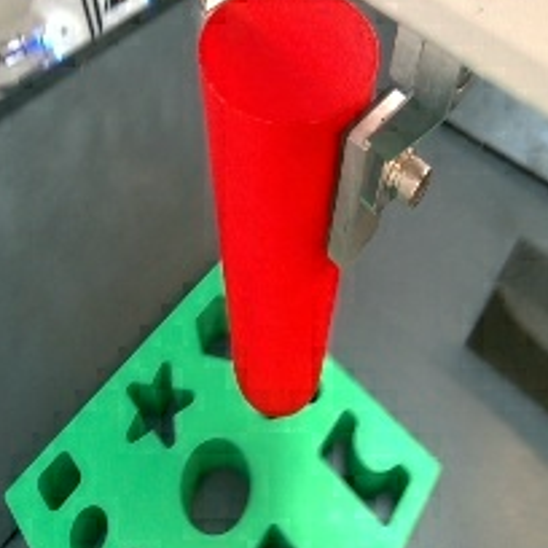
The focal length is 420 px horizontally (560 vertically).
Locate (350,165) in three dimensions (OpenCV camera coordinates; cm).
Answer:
(1.9, -2.1, 10.7)

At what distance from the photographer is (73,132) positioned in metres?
0.35

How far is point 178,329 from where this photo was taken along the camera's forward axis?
0.37 meters

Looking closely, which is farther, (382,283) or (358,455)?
(382,283)

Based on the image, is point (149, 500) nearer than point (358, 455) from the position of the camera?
Yes

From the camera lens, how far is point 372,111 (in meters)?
0.11

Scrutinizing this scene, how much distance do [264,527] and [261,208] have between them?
0.23 m

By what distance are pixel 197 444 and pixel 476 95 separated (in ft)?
1.60

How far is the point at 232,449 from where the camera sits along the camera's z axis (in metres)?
0.33

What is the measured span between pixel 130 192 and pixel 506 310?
344 millimetres

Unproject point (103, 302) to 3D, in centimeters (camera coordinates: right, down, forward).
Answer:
(-15.2, 1.9, 37.0)

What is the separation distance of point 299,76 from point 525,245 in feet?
1.37

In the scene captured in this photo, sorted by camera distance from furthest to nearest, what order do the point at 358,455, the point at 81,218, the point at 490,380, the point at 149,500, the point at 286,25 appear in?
1. the point at 490,380
2. the point at 81,218
3. the point at 358,455
4. the point at 149,500
5. the point at 286,25

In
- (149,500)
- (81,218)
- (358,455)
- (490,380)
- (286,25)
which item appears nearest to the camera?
(286,25)

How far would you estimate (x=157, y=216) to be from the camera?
0.40m

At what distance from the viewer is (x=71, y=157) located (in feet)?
1.16

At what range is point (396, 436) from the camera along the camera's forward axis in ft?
1.08

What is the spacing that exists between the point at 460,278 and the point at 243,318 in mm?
366

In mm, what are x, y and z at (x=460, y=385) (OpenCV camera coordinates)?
(177, 79, 404)

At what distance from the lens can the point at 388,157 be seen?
0.10m

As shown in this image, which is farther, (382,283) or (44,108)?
(382,283)

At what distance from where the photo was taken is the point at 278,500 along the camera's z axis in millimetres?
304

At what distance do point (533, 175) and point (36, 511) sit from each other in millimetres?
591
